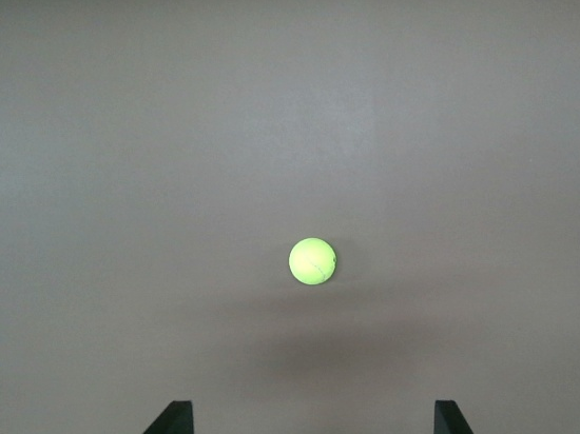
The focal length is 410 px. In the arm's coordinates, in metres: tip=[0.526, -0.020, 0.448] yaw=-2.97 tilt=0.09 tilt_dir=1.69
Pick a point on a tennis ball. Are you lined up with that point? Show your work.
Tennis ball: at (312, 258)
Spot straight below the gripper: (335, 242)
Error right in the picture: about -0.030 m
Error up in the picture: about -0.014 m
Picture right, in the arm's axes = (cos(yaw), sin(yaw)) = (cos(-2.97), sin(-2.97)) = (-0.985, -0.171)
Picture up, in the arm's axes = (-sin(yaw), cos(yaw)) = (0.171, -0.985)
Move = error right * picture right + error up * picture up = -0.030 * (-0.985, -0.171) + (-0.014) * (0.171, -0.985) = (0.027, 0.019) m
New position = tip + move = (0.526, -0.020) + (0.027, 0.019) = (0.553, -0.001) m
Distance to move = sqrt(0.027^2 + 0.019^2) = 0.033 m
Lined up (within 0.02 m)? 0.033 >= 0.02, so no
